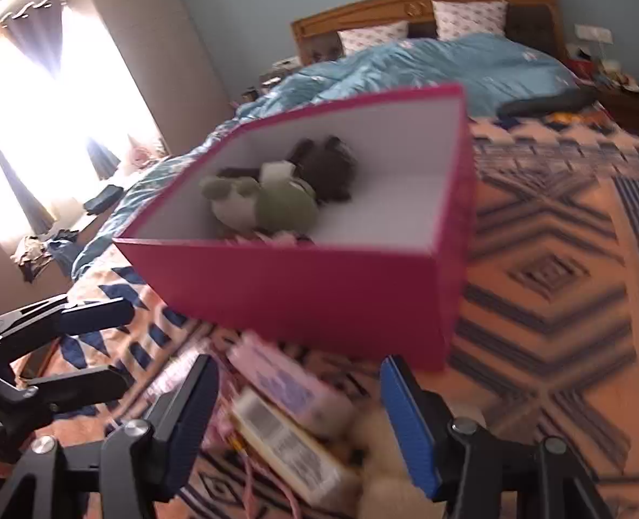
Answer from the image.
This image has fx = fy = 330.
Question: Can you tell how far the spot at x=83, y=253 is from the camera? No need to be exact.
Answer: 0.98 m

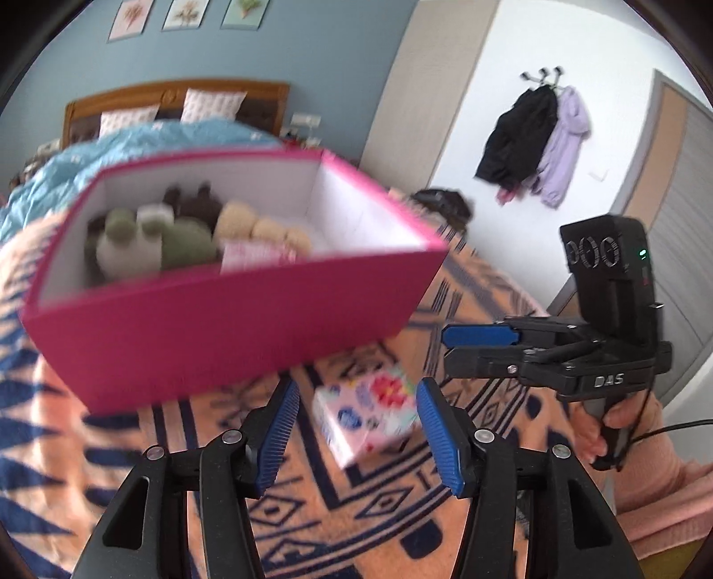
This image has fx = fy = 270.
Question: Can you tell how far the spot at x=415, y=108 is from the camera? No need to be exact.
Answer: 1.64 m

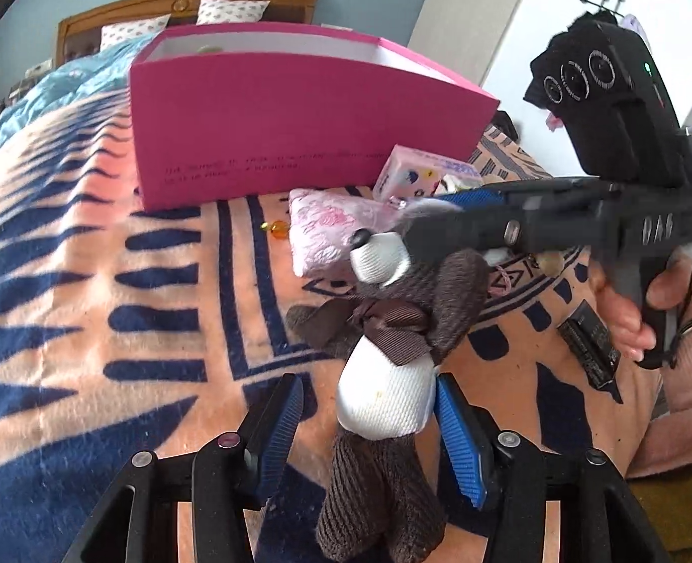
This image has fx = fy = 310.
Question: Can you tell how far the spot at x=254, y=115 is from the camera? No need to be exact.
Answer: 0.17 m

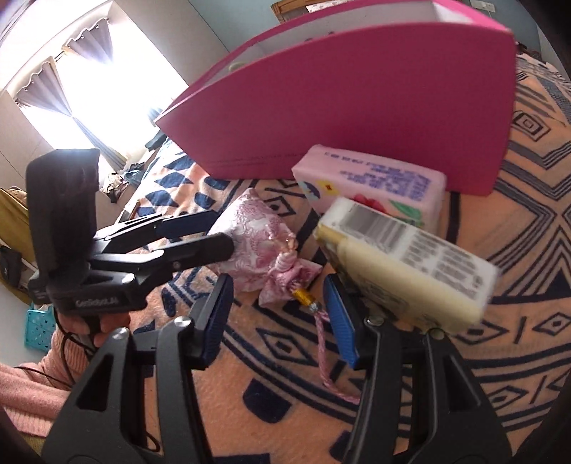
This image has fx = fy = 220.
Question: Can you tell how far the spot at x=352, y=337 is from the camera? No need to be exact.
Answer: 0.07 m

